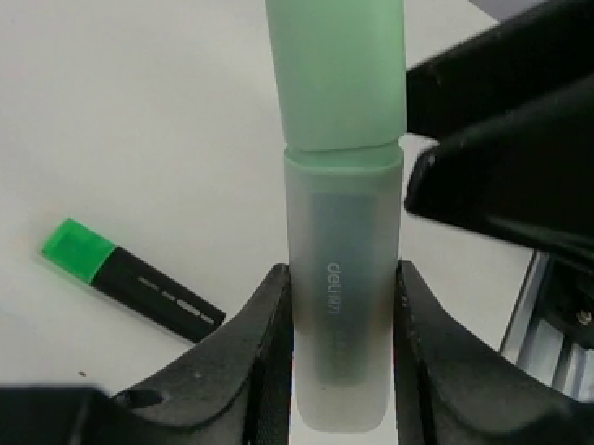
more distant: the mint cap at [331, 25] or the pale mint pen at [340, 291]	pale mint pen
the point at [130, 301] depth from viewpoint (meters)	0.36
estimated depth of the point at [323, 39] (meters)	0.11
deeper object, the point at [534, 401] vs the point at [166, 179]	point at [166, 179]
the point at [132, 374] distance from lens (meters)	0.35
